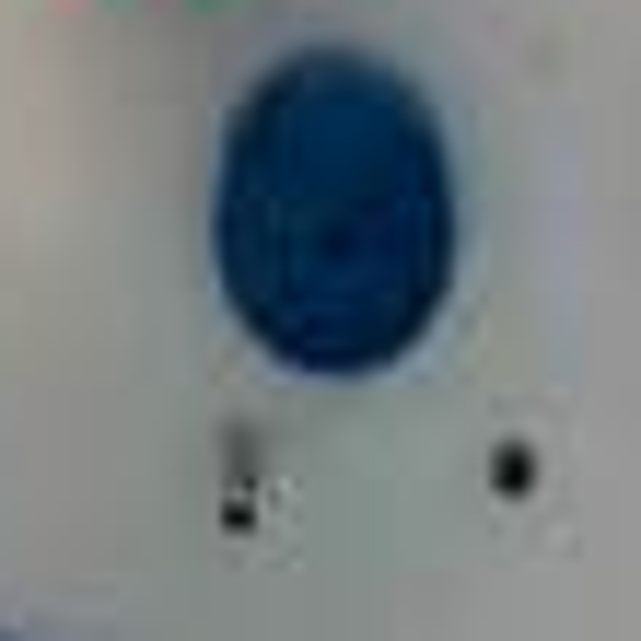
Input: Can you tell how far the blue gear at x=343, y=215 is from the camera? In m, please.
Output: 0.268 meters.
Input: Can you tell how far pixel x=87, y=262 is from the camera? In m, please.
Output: 0.312 meters.
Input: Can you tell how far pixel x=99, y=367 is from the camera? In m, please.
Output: 0.327 meters.
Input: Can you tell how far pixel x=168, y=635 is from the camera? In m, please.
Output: 0.367 meters.
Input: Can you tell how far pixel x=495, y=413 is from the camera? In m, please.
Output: 0.309 meters.
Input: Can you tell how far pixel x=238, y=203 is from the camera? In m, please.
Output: 0.273 meters.
